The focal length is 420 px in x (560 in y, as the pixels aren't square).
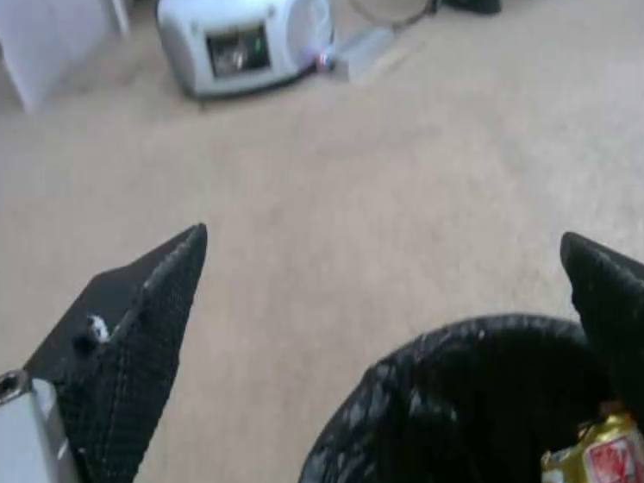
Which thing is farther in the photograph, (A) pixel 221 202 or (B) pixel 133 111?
(B) pixel 133 111

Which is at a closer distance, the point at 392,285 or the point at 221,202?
the point at 392,285

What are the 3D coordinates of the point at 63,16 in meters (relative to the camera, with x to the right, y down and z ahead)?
(-0.985, -0.642, 1.623)

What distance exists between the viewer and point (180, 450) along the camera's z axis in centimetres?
55.4

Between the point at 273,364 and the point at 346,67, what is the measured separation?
767 millimetres

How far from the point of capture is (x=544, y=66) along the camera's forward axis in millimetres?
1067

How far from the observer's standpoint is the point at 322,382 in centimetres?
58.3

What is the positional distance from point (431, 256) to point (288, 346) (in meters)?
0.264

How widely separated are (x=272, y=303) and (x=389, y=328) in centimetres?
19.7

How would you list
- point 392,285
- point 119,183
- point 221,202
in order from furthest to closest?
point 119,183 → point 221,202 → point 392,285

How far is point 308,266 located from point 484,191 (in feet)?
1.160

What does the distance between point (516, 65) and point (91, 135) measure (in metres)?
1.200

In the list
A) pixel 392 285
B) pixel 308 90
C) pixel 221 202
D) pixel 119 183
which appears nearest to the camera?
pixel 392 285

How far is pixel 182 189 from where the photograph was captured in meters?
0.967

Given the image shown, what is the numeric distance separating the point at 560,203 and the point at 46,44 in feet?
5.580

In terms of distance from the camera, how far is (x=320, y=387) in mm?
577

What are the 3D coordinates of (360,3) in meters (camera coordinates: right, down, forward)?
(0.150, -0.689, 1.627)

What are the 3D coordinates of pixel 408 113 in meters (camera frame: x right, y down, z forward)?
(0.209, -0.234, 1.021)

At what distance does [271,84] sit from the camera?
1.255 m

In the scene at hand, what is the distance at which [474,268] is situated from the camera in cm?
67.0

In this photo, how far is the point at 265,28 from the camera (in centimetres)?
112.3

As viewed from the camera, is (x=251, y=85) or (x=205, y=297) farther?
(x=251, y=85)

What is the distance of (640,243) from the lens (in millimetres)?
643
